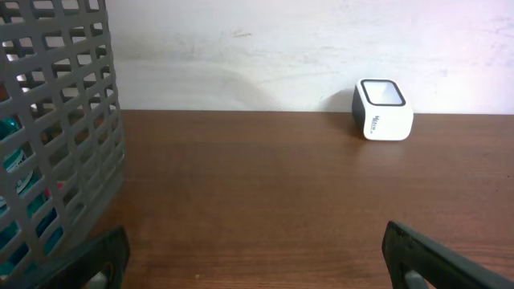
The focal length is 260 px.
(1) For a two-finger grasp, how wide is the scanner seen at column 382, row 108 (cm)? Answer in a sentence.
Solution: Measured across, the scanner seen at column 382, row 108 comes to 11.8 cm.
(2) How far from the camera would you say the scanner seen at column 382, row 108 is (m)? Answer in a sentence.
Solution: Relative to the camera, the scanner seen at column 382, row 108 sits at a depth of 0.483 m.
